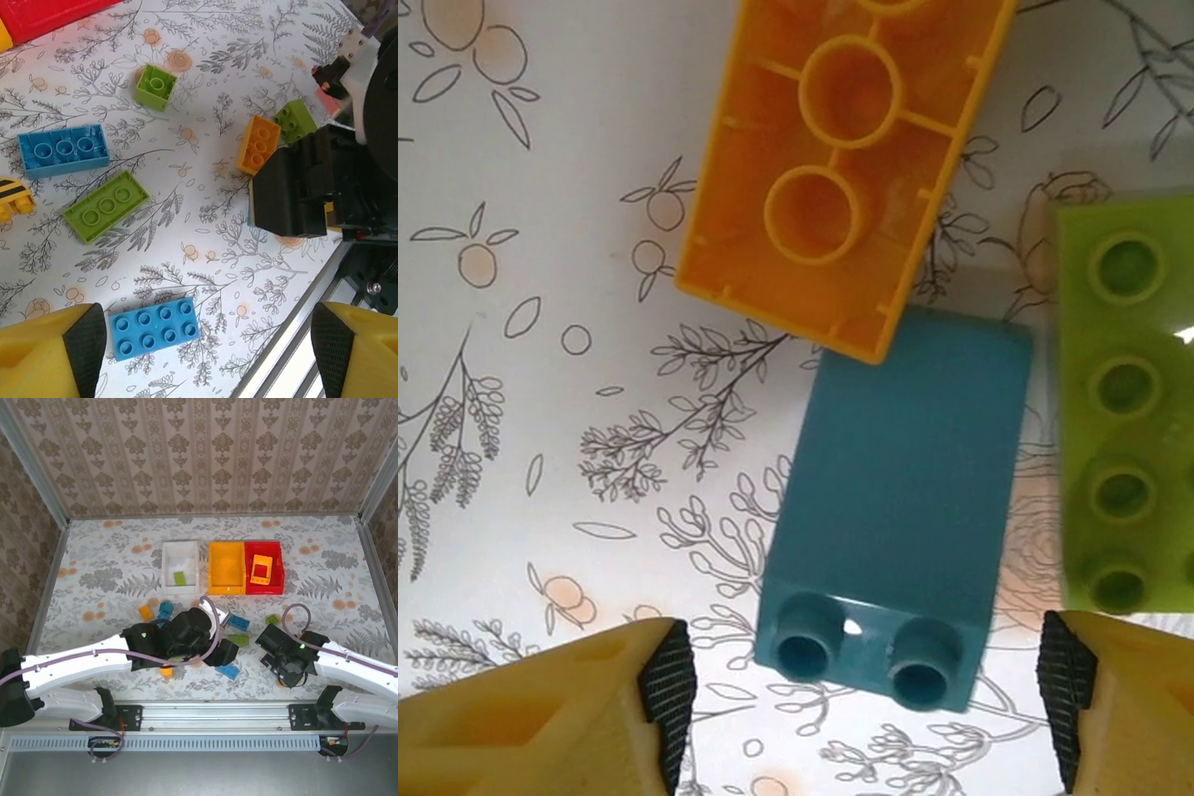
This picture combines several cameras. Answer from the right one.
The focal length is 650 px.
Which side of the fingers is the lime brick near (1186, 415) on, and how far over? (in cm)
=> 4.4 centimetres to the right.
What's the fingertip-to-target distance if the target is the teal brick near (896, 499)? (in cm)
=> 2.2 centimetres.
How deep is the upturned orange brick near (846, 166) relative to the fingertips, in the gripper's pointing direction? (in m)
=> 0.021 metres.
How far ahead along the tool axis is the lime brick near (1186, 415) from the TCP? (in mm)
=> 10 millimetres.
